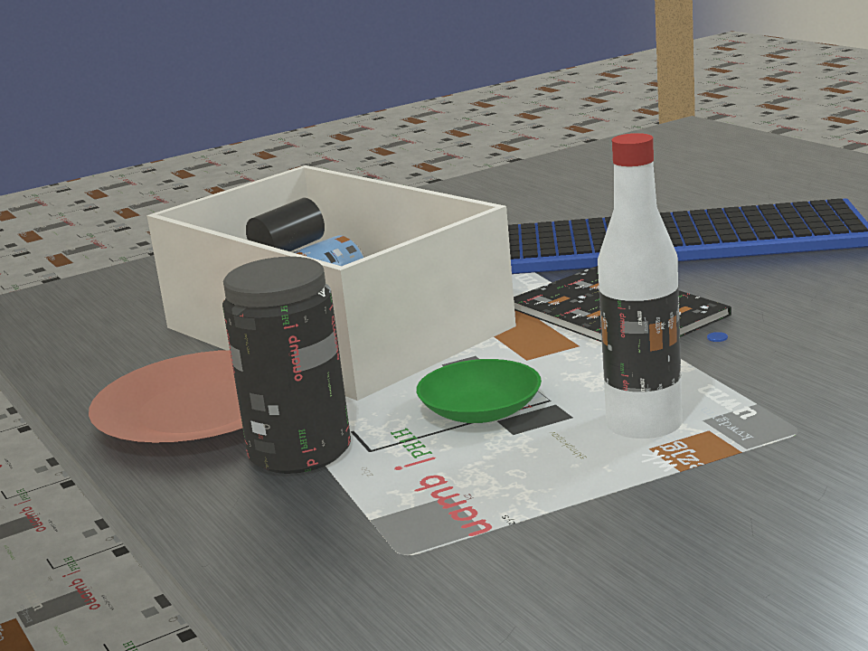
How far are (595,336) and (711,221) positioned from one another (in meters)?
0.313

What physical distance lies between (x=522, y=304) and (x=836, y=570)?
1.694ft

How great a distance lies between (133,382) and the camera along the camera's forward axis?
120.5 centimetres

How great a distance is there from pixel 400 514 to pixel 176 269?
1.493ft

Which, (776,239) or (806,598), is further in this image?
(776,239)

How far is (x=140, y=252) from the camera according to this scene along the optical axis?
455.1 centimetres

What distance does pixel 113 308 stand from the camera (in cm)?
143.2

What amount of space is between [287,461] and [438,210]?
361 millimetres

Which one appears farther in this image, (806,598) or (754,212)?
(754,212)

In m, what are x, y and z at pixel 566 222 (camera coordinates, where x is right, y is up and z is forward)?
(0.149, 0.115, 1.500)

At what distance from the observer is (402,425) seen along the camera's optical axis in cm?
109.9

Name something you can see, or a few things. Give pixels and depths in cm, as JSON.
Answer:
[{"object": "bottle", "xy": [639, 302], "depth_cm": 99.4}, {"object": "jar", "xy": [287, 363], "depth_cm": 99.8}]

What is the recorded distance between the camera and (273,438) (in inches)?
40.26

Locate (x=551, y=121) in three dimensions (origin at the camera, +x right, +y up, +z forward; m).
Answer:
(0.502, 0.874, 5.721)

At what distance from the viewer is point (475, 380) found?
1144 mm

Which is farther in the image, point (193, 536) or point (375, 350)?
point (375, 350)

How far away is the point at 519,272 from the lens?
4.618 feet

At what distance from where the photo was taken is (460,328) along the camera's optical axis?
122.3 centimetres
